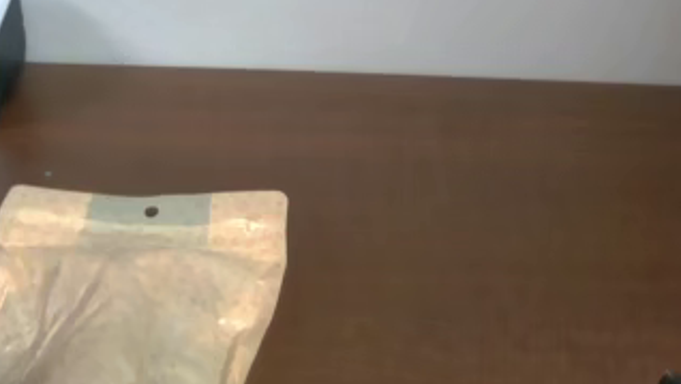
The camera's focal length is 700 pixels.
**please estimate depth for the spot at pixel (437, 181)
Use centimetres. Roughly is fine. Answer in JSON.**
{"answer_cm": 48}

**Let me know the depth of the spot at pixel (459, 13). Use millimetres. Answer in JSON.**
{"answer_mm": 614}

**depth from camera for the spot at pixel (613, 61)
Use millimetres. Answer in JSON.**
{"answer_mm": 647}

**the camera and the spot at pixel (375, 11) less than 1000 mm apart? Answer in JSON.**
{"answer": true}

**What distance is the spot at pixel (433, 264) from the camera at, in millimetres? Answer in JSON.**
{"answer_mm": 398}

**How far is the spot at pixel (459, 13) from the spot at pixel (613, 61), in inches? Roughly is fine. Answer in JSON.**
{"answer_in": 6}

